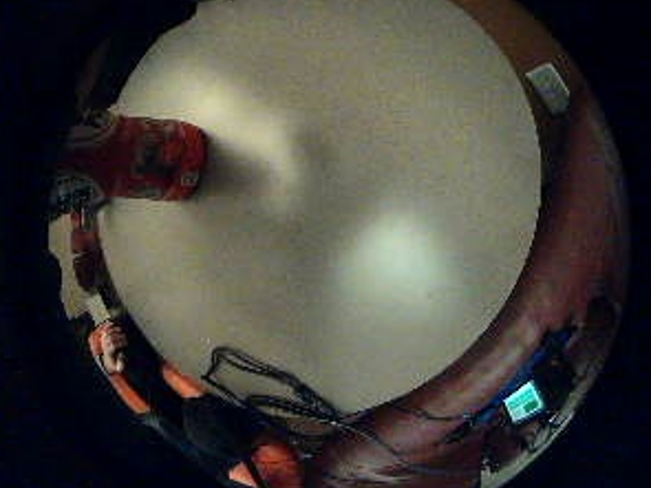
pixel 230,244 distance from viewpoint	12.4 cm.
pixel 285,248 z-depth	11.8 cm.
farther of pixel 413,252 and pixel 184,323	Pixel 184,323.
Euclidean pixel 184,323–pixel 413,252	26.9 cm.
